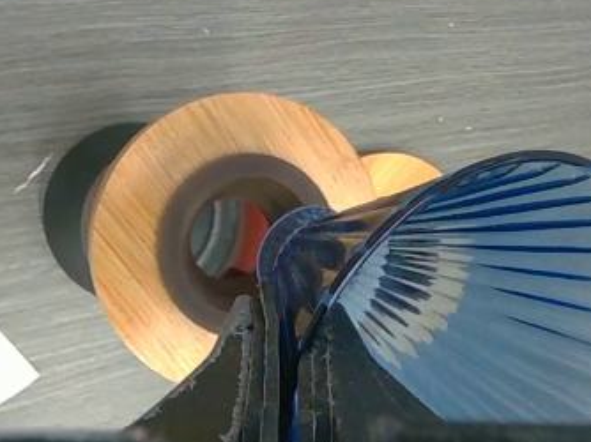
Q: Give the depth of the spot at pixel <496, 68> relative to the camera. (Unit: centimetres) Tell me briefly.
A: I'd estimate 43.7 cm.
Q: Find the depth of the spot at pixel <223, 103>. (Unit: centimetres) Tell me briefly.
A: Approximately 21.9 cm.
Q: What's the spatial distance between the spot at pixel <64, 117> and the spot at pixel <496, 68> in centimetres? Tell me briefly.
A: Approximately 26.3 cm.
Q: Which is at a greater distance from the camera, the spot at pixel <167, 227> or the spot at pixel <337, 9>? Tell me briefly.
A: The spot at pixel <337, 9>, it's more distant.
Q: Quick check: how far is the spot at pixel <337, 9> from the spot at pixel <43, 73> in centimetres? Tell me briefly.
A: Around 16.2 cm.
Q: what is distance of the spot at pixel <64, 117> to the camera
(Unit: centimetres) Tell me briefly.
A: Depth: 33.8 cm.
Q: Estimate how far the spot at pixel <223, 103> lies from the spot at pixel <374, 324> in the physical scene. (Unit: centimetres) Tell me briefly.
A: I get 8.4 cm.
